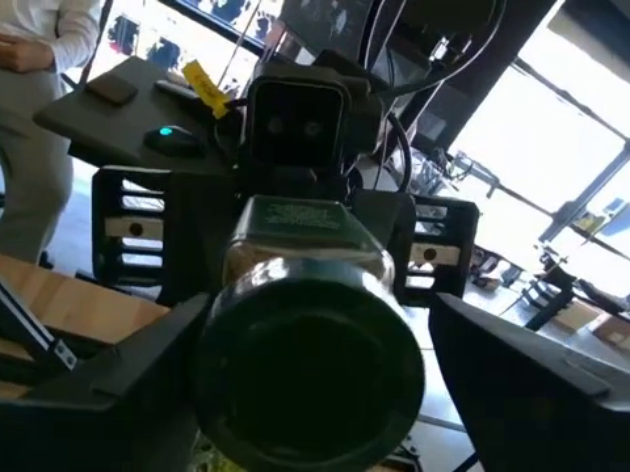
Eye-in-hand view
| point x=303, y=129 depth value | 0.21 m |
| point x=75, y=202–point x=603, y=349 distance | 4.54 m |
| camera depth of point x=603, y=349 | 4.10 m |
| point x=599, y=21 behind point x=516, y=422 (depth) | 2.72 m |
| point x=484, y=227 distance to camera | 2.60 m |
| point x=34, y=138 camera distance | 1.05 m |
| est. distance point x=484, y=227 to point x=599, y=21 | 1.54 m |
